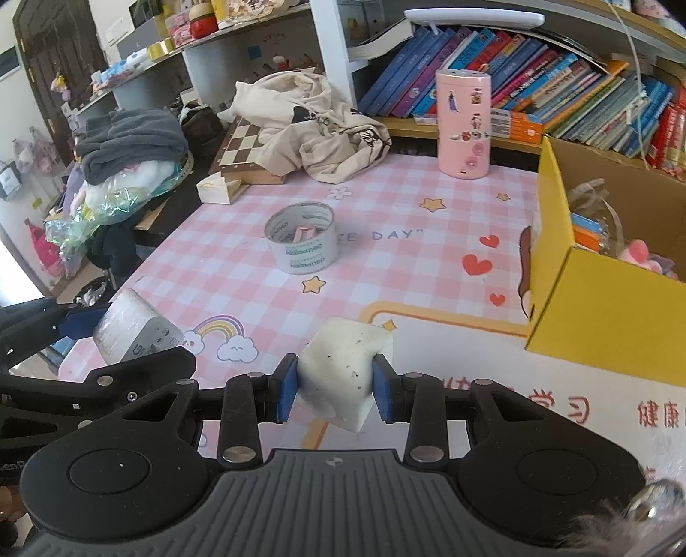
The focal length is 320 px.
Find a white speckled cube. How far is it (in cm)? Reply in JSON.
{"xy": [334, 366], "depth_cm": 13.5}
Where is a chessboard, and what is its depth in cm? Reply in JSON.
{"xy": [239, 151], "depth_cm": 52.7}
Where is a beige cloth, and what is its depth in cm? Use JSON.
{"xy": [311, 130], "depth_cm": 48.0}
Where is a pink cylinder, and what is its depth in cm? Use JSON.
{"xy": [463, 91], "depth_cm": 35.1}
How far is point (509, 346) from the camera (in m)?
0.248
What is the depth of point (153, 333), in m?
0.143
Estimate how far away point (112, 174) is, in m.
0.458
